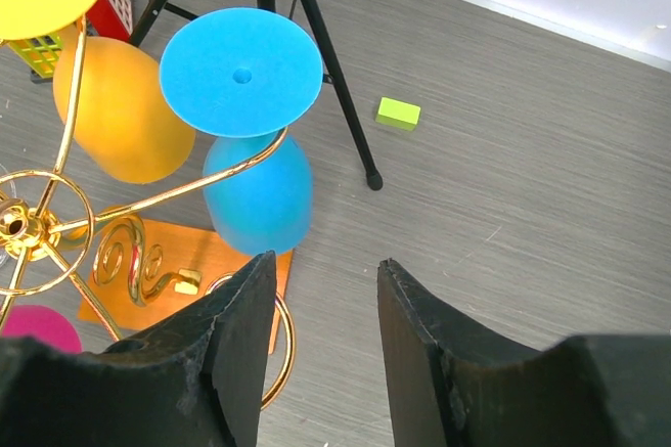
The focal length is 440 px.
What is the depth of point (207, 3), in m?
0.59
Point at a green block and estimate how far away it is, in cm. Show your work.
Pixel: (397, 113)
Edge pixels: (378, 109), (418, 119)
Span in the image = √((418 − 378)² + (119 − 109)²) = 41 px
True span ≈ 5.1 cm
Depth = focal length × true span / span in the image = 440 × 5.1 / 41 = 54.7 cm
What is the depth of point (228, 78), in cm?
21.0
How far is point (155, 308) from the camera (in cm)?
47.7
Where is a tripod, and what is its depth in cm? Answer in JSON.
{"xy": [309, 2], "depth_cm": 37.7}
